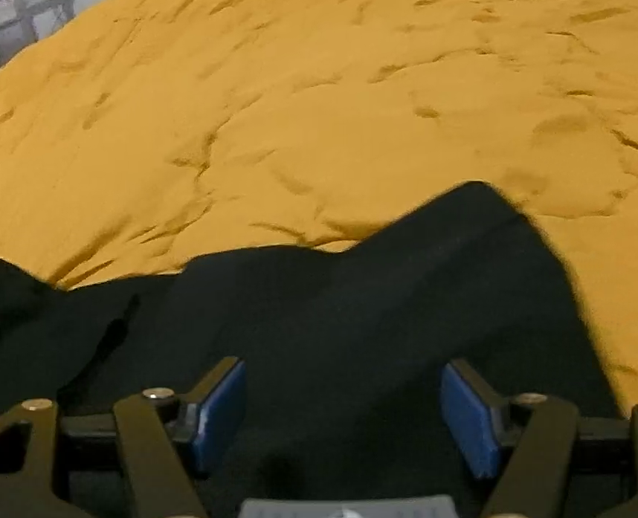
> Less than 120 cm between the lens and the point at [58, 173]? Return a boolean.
True
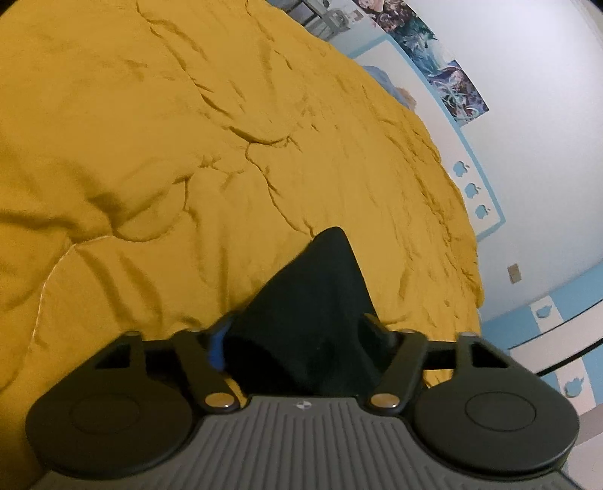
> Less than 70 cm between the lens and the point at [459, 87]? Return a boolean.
False
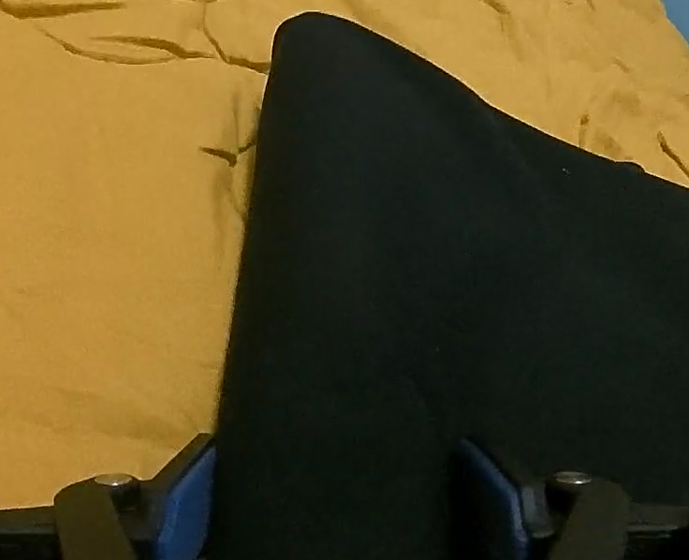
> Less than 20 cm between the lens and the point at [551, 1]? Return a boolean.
False
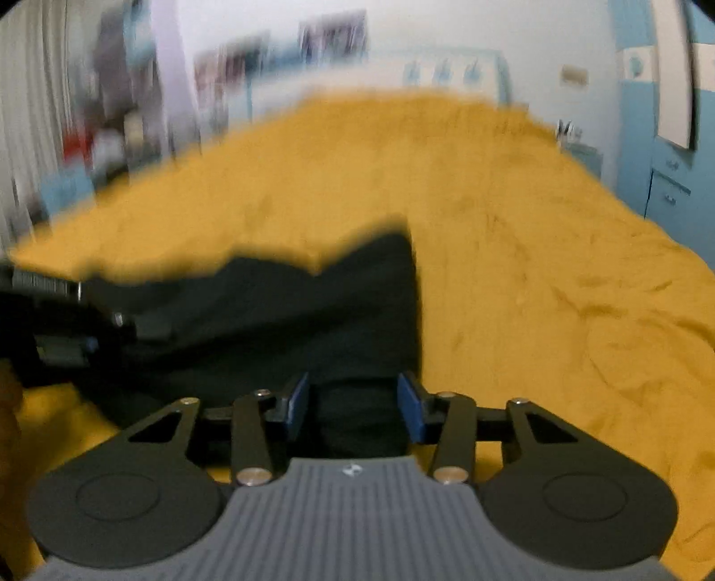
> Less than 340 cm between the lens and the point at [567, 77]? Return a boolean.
True
